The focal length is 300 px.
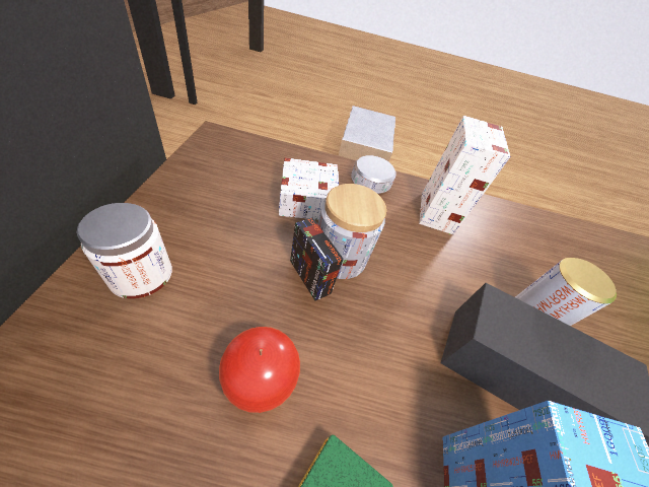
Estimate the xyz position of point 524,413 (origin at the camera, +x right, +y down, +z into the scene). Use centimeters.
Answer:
(15.3, 13.0, 23.0)

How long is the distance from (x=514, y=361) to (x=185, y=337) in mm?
370

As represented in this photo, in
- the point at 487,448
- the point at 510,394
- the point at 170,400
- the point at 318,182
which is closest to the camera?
the point at 487,448

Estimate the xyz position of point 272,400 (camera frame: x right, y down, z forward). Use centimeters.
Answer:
(-4.9, 14.6, 28.1)

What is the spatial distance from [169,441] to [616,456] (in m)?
0.357

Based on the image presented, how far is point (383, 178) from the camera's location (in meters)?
0.574

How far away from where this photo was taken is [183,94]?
85.73 inches

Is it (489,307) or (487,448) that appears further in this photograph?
(489,307)

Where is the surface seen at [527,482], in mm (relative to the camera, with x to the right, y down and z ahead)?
(142, 167, 210)

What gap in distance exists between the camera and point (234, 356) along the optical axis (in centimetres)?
28.6

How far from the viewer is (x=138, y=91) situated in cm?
62.2

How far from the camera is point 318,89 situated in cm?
261.2

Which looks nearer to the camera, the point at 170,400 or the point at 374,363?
the point at 170,400

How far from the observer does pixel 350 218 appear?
14.38 inches

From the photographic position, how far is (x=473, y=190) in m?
0.481

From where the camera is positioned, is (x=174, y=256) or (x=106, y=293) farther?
(x=174, y=256)

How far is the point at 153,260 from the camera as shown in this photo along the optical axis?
349mm

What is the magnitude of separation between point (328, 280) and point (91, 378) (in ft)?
0.903

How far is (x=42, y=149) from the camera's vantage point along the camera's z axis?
0.459 m

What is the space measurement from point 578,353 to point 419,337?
0.172 meters

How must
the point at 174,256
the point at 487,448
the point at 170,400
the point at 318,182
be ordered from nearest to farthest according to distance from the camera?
1. the point at 487,448
2. the point at 170,400
3. the point at 174,256
4. the point at 318,182

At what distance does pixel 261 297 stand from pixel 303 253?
0.278 feet

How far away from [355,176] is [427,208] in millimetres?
151
